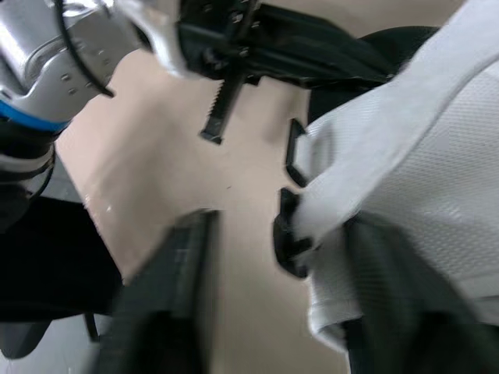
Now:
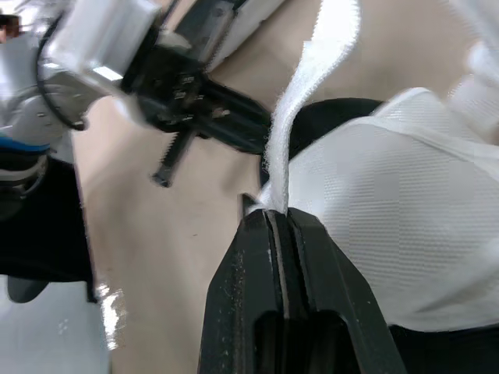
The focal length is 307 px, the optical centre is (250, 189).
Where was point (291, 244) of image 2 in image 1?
on the gripper
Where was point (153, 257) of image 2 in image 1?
hidden
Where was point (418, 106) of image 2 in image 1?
out of view
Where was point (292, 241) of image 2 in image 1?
on the gripper
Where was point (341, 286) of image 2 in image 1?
on the gripper
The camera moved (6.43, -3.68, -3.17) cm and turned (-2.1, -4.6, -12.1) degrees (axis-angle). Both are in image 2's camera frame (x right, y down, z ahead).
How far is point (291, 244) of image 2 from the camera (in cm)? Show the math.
In image 1: it moves with the camera, so can't triangulate
Depth by eye ≈ 7.3 cm
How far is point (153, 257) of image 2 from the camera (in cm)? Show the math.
In image 1: hidden, so can't triangulate
Depth by eye ≈ 25.9 cm
